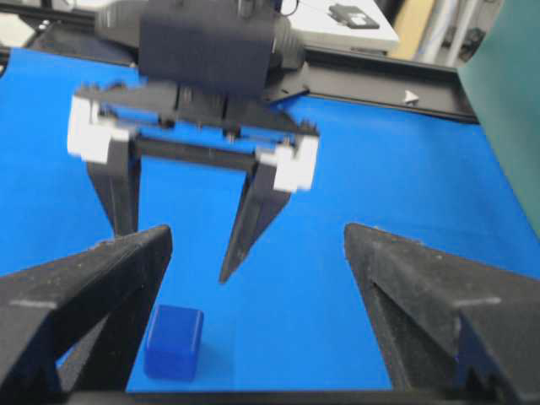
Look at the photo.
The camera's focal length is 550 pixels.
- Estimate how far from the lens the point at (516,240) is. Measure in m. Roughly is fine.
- 0.62 m
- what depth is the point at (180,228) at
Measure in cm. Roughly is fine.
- 54 cm
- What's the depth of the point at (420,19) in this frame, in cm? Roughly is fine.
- 240 cm
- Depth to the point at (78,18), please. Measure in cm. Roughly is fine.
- 86 cm
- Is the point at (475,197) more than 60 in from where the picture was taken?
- no
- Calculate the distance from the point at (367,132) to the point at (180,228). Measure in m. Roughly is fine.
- 0.31 m
